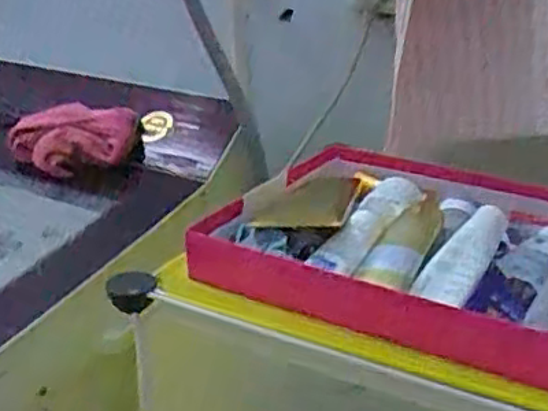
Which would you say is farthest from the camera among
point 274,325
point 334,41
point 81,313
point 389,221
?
point 334,41

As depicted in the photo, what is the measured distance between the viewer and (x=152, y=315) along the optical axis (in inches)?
22.85

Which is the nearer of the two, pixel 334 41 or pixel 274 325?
pixel 274 325

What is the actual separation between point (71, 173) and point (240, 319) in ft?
1.305

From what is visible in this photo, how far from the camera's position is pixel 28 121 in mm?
883

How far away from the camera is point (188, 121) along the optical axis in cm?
96.0

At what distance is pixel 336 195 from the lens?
0.709 m

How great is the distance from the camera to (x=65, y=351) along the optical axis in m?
0.773

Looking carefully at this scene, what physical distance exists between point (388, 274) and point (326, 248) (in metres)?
0.050

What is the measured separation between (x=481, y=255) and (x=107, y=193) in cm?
43.3

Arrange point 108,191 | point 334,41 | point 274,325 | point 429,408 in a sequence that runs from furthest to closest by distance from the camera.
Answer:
1. point 334,41
2. point 108,191
3. point 274,325
4. point 429,408

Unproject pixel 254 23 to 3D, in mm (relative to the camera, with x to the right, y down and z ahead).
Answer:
(-27, -251, 1080)

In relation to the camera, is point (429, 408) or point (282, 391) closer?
point (429, 408)

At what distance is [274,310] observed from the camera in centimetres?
55.6

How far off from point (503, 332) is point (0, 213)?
21.17 inches

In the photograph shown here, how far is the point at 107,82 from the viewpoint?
1.002 metres

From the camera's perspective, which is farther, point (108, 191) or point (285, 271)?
point (108, 191)

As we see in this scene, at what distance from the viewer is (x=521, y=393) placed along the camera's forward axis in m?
0.453

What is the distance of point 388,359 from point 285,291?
0.099 m

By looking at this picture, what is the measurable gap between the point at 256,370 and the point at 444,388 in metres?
0.140

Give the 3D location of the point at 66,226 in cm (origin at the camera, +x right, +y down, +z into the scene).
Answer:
(-20.7, 2.1, 78.9)

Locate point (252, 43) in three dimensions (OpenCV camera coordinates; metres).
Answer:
(-0.030, -0.233, 1.120)

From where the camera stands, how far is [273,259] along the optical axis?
555mm
